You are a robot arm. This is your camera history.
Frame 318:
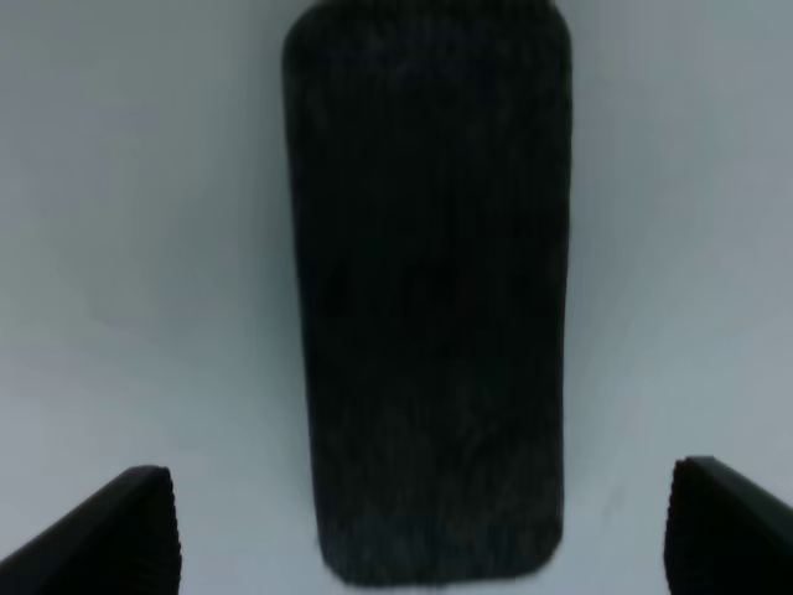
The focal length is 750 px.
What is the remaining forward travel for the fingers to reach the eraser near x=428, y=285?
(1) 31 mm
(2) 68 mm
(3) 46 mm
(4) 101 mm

(1)

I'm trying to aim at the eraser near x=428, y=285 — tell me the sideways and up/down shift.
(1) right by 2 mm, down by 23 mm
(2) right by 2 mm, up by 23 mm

(2)

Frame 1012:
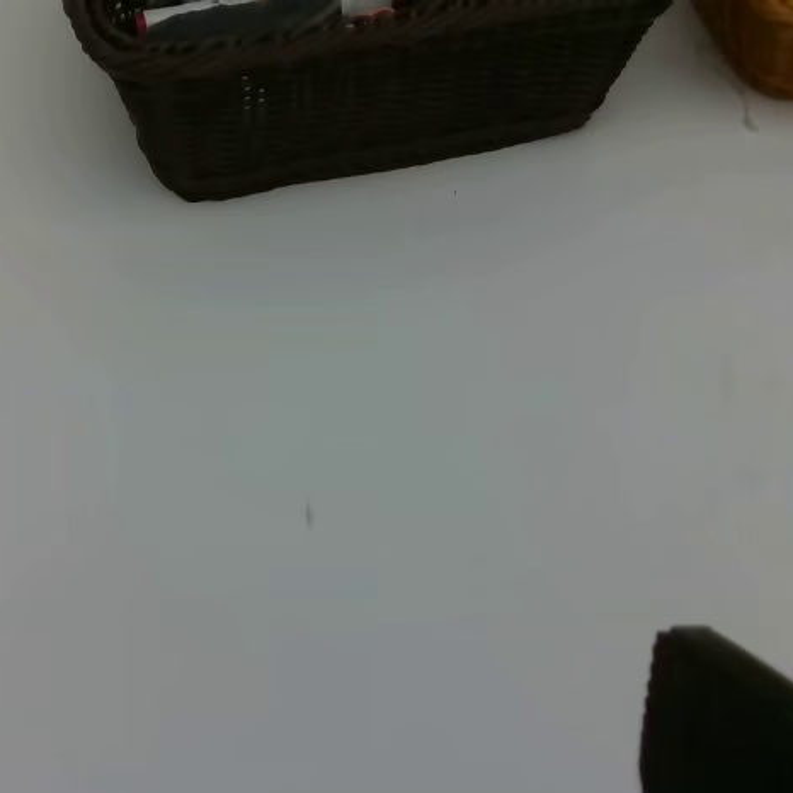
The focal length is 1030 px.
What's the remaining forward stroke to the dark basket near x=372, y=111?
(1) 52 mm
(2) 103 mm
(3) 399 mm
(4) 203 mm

(3)

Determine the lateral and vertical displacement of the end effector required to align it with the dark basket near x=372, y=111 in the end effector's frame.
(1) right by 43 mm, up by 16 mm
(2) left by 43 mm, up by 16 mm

(1)

